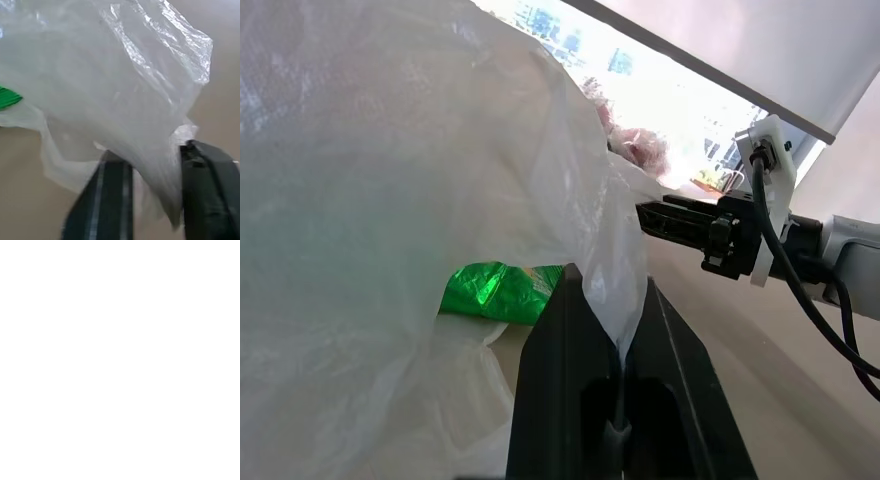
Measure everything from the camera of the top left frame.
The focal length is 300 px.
**From the camera, how far is the surface at (x=168, y=191)? Reply in plain English.**
It's 79 mm away.

**Which one is more in the foreground, the surface at (x=84, y=194) or the surface at (x=91, y=7)? Reply in plain English.**
It looks like the surface at (x=84, y=194) is nearer.

**How far is the surface at (x=130, y=158) from where the picture was taken? Reply in plain English.**
Around 79 mm.

**Checking: how far is the bag at (x=103, y=68) from my camera right now? Reply in plain English.**
Somewhere near 89 mm.

**Work out how far the surface at (x=129, y=89) is from the camera's viewpoint. Reply in plain English.**
85 mm, roughly.

**Checking: how far is the surface at (x=90, y=182) from my camera right now? Reply in plain English.**
71 mm.

**Estimate depth: the surface at (x=232, y=190). Reply in plain English.**
Roughly 66 mm.

